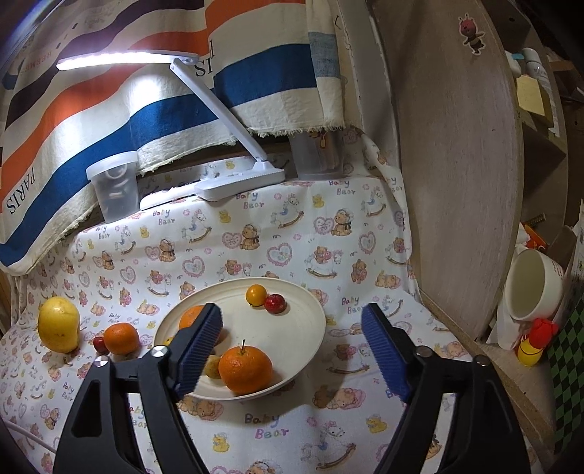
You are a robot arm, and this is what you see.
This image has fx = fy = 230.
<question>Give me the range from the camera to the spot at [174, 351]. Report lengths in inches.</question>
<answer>Somewhere near 2.8 inches.</answer>
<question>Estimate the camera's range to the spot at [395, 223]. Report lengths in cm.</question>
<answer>Looks like 31.8 centimetres.</answer>
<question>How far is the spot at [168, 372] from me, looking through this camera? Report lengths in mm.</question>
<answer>Somewhere near 62 millimetres.</answer>
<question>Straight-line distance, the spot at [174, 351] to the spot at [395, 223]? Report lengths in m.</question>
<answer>My estimate is 0.330 metres.</answer>
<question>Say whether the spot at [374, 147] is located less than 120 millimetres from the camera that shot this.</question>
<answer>no</answer>
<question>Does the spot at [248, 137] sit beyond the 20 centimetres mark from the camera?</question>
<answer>yes</answer>
